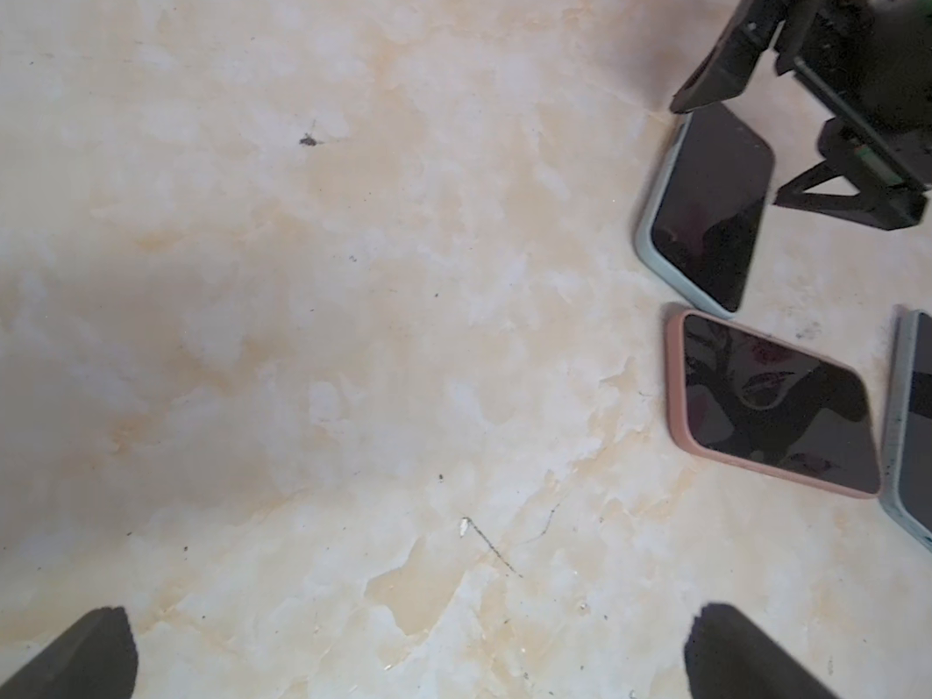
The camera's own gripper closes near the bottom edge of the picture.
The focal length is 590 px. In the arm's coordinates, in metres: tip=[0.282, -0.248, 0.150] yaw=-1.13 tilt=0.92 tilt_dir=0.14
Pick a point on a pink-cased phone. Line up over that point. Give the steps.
Pink-cased phone: pixel (773, 403)
Where the gripper would land: (266, 605)
Gap right in the picture ≈ 0.273 m
Gap up in the picture ≈ 0.088 m
Picture right, in the arm's axes = (cos(yaw), sin(yaw)) = (cos(-1.13), sin(-1.13)) = (0.427, -0.904)
Picture up, in the arm's axes = (-sin(yaw), cos(yaw)) = (0.904, 0.427)
Move = gap right × picture right + gap up × picture up = 0.273 × (0.427, -0.904) + 0.088 × (0.904, 0.427) = (0.196, -0.209) m
Goal = tip + move = (0.282, -0.248) + (0.196, -0.209) = (0.478, -0.457) m
Distance to move = √(0.196² + (-0.209)²) = 0.287 m
Lined up to begin with (within 0.02 m)? 0.287 ≥ 0.02, so no
